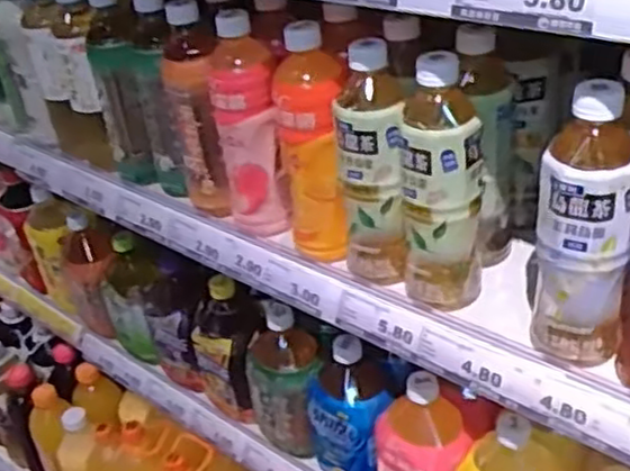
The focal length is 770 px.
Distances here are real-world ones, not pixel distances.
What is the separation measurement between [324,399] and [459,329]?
0.255 m

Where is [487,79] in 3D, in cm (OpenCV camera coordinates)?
(13.2, -12.0, 59.0)

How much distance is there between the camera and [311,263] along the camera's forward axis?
2.351 ft

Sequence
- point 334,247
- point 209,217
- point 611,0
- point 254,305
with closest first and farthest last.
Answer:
point 611,0 → point 334,247 → point 209,217 → point 254,305

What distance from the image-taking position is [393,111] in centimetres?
58.5

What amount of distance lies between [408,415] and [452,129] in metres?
0.323

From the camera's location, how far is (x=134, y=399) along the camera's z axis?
130.1 centimetres

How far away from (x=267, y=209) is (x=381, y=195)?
160 mm

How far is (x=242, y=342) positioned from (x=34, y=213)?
418mm

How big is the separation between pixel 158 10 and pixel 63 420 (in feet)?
2.586

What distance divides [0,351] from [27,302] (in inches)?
7.47

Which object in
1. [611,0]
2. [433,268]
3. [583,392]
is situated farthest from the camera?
[433,268]

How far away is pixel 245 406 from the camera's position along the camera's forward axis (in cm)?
95.8

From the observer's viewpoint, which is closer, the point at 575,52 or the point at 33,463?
the point at 575,52

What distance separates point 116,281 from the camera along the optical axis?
1.047 meters

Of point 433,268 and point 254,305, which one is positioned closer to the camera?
point 433,268

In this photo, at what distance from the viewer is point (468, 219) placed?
60.6 centimetres

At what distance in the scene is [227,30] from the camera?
2.181 feet

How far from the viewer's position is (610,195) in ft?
1.608

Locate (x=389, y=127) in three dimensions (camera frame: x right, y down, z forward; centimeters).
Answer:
(5.8, -8.3, 59.5)

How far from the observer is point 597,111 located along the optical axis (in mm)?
476

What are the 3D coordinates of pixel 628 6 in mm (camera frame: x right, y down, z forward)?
(167, -122, 411)

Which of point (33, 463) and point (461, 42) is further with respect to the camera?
point (33, 463)
